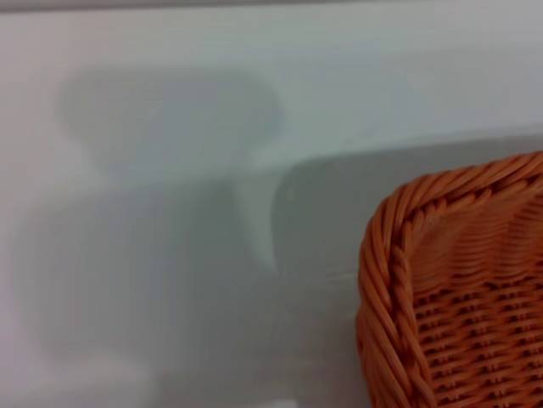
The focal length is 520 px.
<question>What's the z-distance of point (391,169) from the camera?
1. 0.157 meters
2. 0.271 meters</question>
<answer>2.</answer>
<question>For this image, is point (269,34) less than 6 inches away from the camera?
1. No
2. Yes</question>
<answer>1.</answer>
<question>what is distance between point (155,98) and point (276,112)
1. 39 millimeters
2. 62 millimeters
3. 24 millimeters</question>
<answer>2.</answer>
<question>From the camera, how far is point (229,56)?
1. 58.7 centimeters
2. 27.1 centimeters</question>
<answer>2.</answer>
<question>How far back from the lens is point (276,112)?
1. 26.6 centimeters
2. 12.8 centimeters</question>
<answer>1.</answer>
